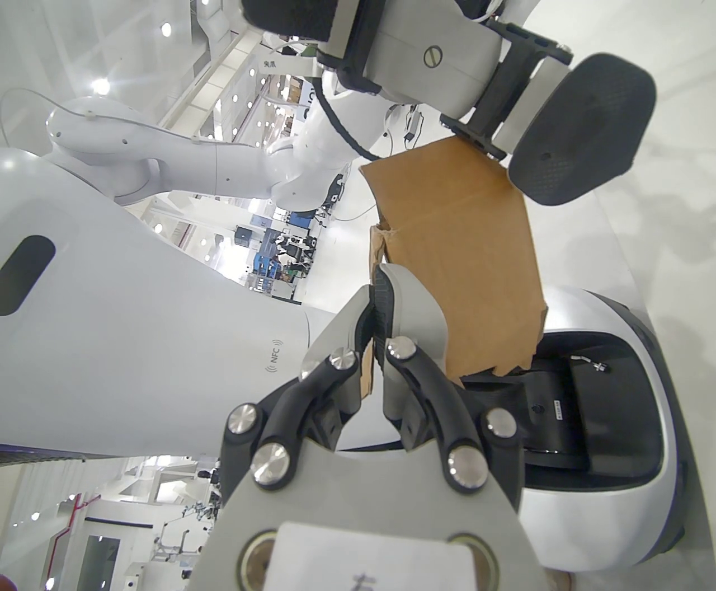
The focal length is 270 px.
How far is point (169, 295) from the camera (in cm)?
27.2
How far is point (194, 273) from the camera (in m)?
0.309
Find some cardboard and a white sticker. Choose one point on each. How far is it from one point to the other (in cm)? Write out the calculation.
Cardboard: at (453, 218), depth ≈ 12.2 cm
White sticker: at (309, 557), depth ≈ 4.4 cm
Difference in the image plane ≈ 9.3 cm
Depth difference = 12.2 - 4.4 = 7.8 cm
Distance = sqrt(difference in the image plane^2 + depth difference^2) = sqrt(9.3^2 + 7.8^2) = 12.1 cm
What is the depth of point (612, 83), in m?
0.093
